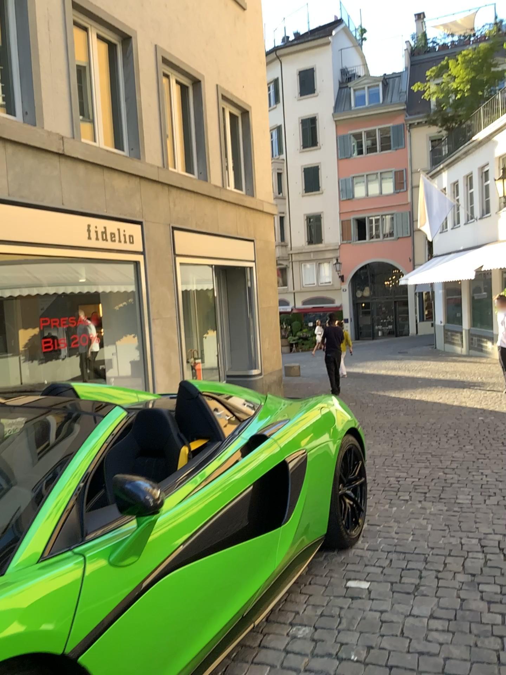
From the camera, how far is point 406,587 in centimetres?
283

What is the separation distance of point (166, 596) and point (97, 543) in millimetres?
364

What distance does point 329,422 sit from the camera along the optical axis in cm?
325

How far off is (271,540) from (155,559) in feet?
2.84

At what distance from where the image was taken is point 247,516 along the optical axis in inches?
92.6

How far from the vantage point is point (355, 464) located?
3.75m

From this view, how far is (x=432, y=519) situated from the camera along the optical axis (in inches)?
150

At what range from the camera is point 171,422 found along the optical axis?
2.82 meters

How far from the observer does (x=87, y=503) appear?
1.82 m

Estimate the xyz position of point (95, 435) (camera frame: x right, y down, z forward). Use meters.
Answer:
(-0.55, 0.37, 1.98)

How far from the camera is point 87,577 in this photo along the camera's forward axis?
153 cm

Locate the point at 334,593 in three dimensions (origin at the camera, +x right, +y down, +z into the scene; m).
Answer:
(0.42, 1.32, 2.83)

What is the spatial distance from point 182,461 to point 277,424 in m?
0.59

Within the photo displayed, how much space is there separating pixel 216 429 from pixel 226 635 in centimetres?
87

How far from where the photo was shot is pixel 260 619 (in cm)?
259

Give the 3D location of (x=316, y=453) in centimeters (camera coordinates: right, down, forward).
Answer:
(34, 65, 296)
